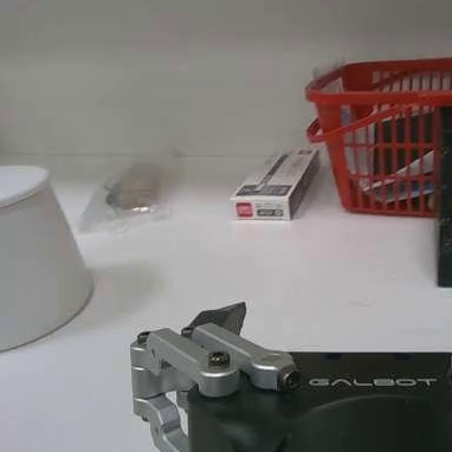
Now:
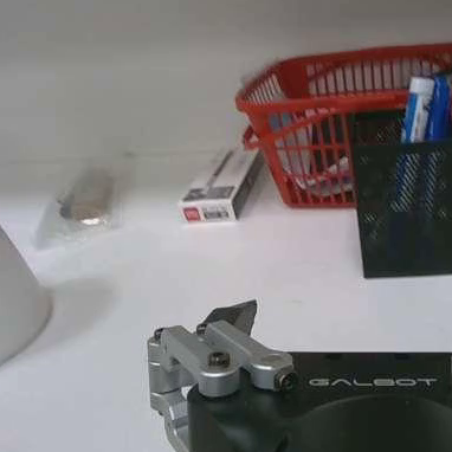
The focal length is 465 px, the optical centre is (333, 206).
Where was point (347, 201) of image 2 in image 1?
[412, 209]
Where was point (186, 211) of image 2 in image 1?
[239, 206]
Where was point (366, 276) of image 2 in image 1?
[439, 284]
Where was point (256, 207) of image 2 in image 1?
[309, 211]
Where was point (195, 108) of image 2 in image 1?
[253, 109]
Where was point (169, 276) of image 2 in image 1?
[219, 268]
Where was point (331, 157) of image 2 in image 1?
[403, 159]
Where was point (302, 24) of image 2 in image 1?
[372, 29]
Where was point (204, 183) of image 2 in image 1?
[258, 181]
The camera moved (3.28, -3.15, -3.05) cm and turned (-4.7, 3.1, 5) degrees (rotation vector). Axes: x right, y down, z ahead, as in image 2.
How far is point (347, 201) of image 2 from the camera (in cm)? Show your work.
Same point in image 1: (412, 209)
Lens distortion: small
Corrected for the turn = (412, 209) rotated by (4.7, -3.1, -5) degrees = (385, 165)
Shift in x = 385 - 347 = 38 px
Pixels from centre = 385 - 333 = 52 px
Depth = (focal length × move right - pixels from centre × move ahead) / shift = (465 × 3.28 - 52 × (-3.05)) / 38 = (1525.2 - (-158.6)) / 38 = 1683.8 / 38 = 44.3 cm
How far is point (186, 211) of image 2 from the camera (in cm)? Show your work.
Same point in image 1: (239, 206)
Lens distortion: small
Corrected for the turn = (239, 206) rotated by (4.7, -3.1, -5) degrees = (211, 177)
Shift in y = 177 - 211 = -34 px
Pixels from centre = 177 - 206 = -29 px
Depth = (focal length × move down - pixels from centre × move ahead) / shift = (465 × (-3.15) - (-29) × (-3.05)) / (-34) = (-1464.75 - 88.45) / (-34) = -1553.2 / (-34) = 45.7 cm
